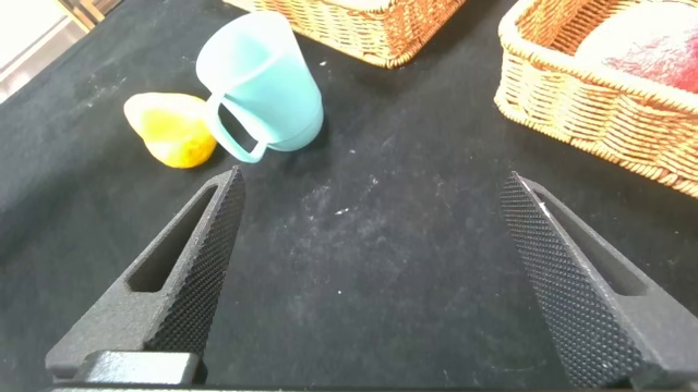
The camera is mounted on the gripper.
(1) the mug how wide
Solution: 3.4 in
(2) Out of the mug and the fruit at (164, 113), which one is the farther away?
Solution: the fruit
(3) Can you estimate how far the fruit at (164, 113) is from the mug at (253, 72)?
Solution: 4.7 in
